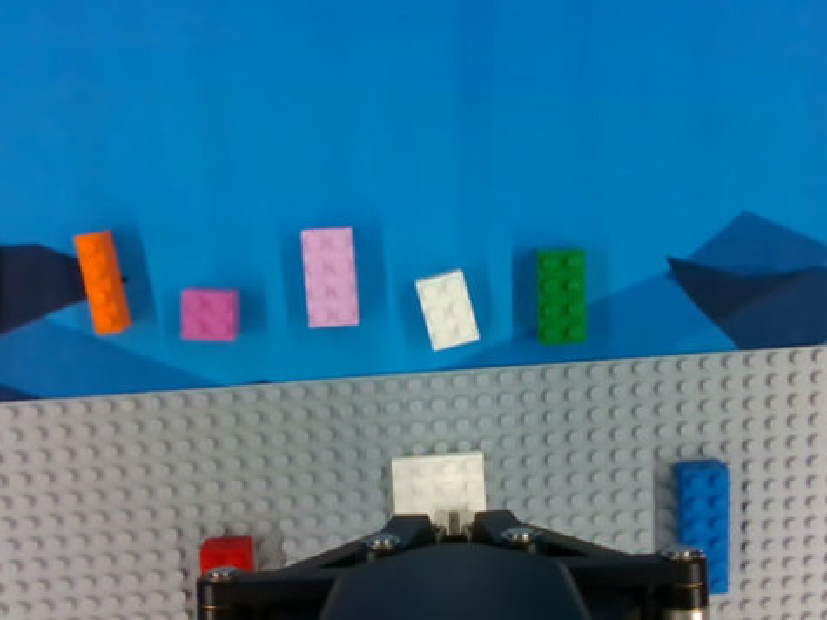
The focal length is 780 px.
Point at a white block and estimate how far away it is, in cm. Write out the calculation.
Pixel: (443, 289)
Edge pixels: (438, 276), (457, 345)
Size in the image = √((457 - 438)² + (345 - 276)²) = 72 px
Real size ≈ 2.4 cm
Distance = focal length · real size / size in the image = 780 · 2.4 / 72 = 26.0 cm
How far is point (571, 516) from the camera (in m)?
0.287
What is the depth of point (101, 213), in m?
0.257
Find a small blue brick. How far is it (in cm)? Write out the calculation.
Pixel: (702, 478)
Edge pixels: (678, 526), (728, 526)
Size in the image = 728 - 678 = 50 px
Real size ≈ 1.7 cm
Distance = focal length · real size / size in the image = 780 · 1.7 / 50 = 26.5 cm
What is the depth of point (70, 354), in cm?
26.6
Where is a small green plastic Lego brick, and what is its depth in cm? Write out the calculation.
Pixel: (563, 314)
Edge pixels: (560, 251), (562, 344)
Size in the image = √((562 - 560)² + (344 - 251)²) = 93 px
Real size ≈ 3.1 cm
Distance = focal length · real size / size in the image = 780 · 3.1 / 93 = 26.0 cm
